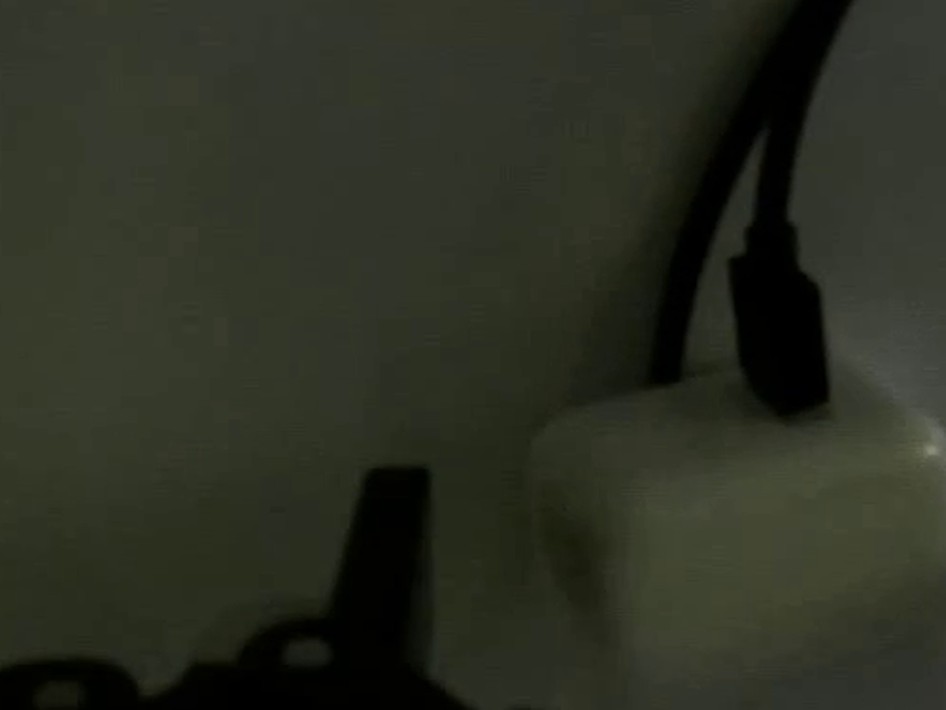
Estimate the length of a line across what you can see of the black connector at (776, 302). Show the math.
Actual size: about 2.0 cm
Opposite edges: (768, 226), (789, 415)
Size in pixels = sqrt((789 - 768)^2 + (415 - 226)^2) = 190 px
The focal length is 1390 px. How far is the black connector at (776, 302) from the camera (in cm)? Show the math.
Distance = focal length * actual size / size in pixels = 1390 * 2.0 / 190 = 14.6 cm
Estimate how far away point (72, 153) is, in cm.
15.4
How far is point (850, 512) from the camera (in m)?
0.146
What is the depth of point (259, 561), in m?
0.176
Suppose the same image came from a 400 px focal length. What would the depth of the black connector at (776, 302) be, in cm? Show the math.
Distance = focal length * actual size / size in pixels = 400 * 2.0 / 190 = 4.2 cm
